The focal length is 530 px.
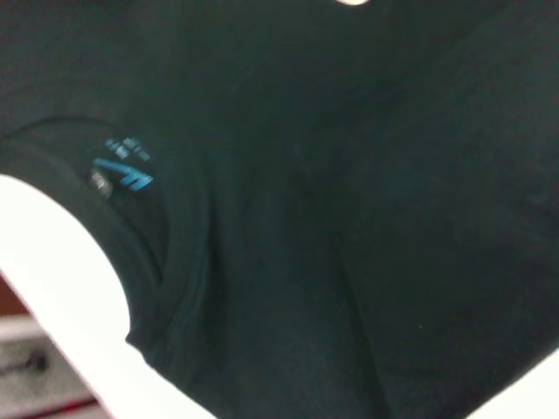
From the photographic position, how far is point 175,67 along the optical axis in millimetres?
323

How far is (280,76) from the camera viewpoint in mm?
294

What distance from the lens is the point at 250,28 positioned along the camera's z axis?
29.9 cm

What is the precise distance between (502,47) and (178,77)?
18.2 centimetres

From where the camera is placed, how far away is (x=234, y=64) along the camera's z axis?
1.001 feet

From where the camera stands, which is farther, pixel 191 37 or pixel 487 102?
pixel 191 37

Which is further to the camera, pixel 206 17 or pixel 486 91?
pixel 206 17

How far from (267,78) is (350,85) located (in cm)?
4.8

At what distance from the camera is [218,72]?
31.0 cm

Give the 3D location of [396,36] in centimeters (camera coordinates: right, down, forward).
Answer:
(5.7, -9.0, 27.6)

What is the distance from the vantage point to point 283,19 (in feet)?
0.95

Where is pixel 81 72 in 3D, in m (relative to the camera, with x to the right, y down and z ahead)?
(-0.136, -0.092, 0.357)

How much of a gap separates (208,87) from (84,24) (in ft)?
0.37

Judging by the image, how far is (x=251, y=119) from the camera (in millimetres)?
300

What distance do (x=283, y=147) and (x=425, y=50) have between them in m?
0.09

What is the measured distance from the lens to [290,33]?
29.0 centimetres

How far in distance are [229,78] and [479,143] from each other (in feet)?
0.47

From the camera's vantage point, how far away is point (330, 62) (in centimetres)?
28.4

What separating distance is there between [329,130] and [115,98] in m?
0.14

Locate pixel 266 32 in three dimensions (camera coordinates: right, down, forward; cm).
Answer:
(-1.0, -9.9, 29.5)
